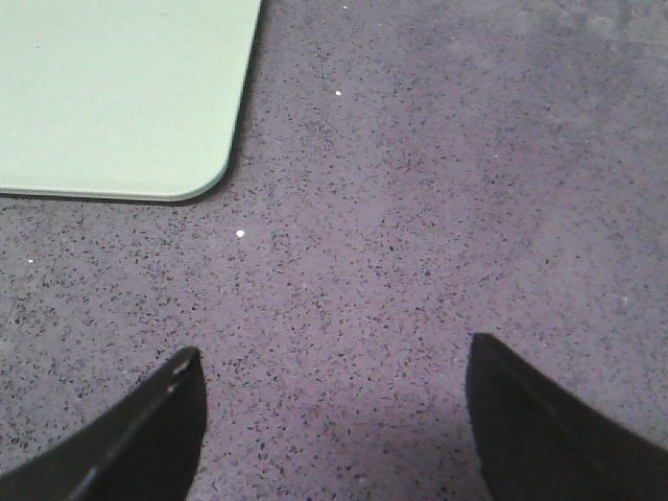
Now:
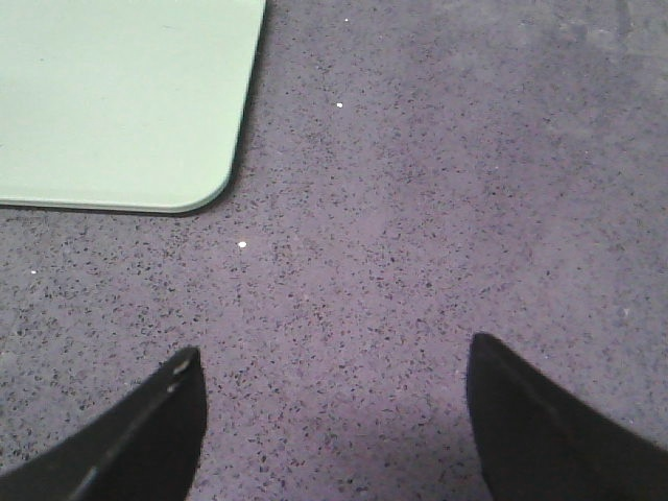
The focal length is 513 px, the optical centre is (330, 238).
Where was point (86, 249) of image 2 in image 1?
[83, 238]
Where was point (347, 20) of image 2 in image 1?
[345, 7]
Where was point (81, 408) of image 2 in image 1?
[80, 396]
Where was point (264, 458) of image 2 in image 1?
[263, 445]
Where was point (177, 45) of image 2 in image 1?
[174, 32]
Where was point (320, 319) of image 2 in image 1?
[319, 308]
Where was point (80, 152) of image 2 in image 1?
[77, 141]
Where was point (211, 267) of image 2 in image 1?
[209, 256]
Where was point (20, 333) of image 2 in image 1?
[17, 322]
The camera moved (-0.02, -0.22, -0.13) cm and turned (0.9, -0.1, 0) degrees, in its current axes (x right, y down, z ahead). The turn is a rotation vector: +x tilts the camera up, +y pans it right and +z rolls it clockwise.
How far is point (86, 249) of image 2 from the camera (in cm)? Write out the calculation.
Match in image 1: (83, 238)
Lens distortion: small
With the camera's turn undone = (83, 238) rotated by (-0.9, 0.1, 0) degrees = (84, 246)
Disparity in y = 246 − 249 = -3 px, too small to triangulate
Depth by eye ≈ 31.6 cm
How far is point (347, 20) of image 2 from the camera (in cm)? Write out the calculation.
Match in image 1: (345, 7)
Lens distortion: small
With the camera's turn undone = (345, 7) rotated by (-0.9, 0.1, 0) degrees = (346, 17)
Disparity in y = 17 − 20 = -3 px, too small to triangulate
Depth by eye ≈ 45.6 cm
